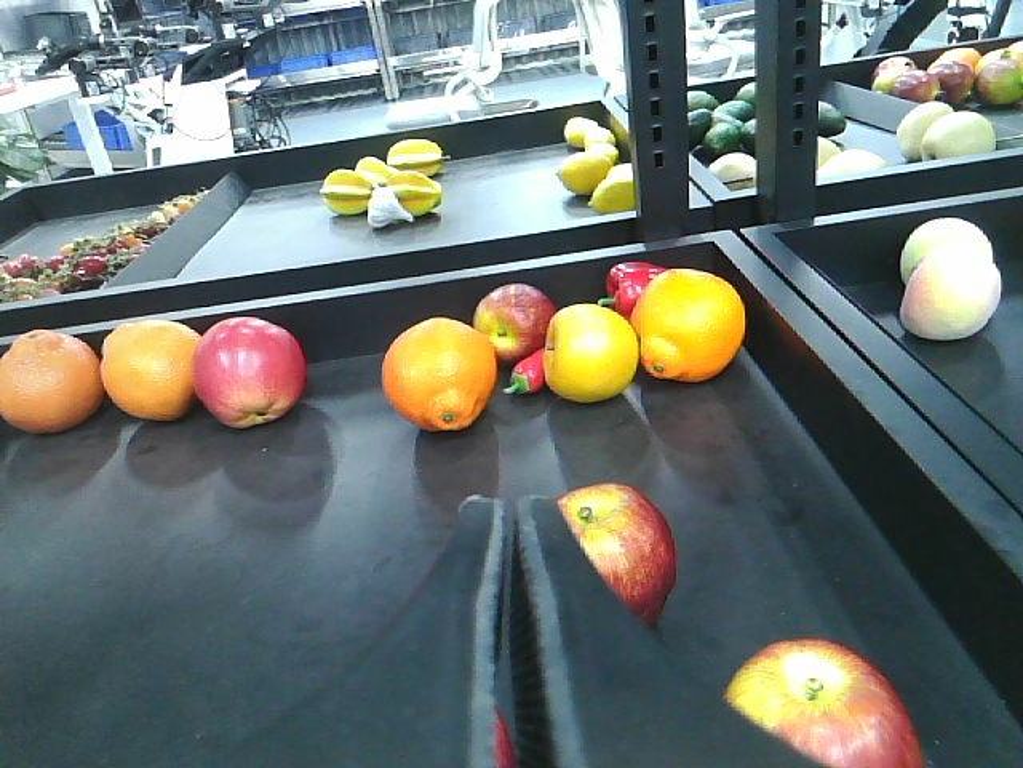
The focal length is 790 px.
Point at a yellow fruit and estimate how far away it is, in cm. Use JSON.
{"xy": [592, 352], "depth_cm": 63.5}
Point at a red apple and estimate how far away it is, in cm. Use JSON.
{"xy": [250, 364], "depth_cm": 68.0}
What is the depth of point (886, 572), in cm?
46.0
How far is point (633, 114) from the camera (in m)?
0.764
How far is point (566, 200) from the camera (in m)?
1.209
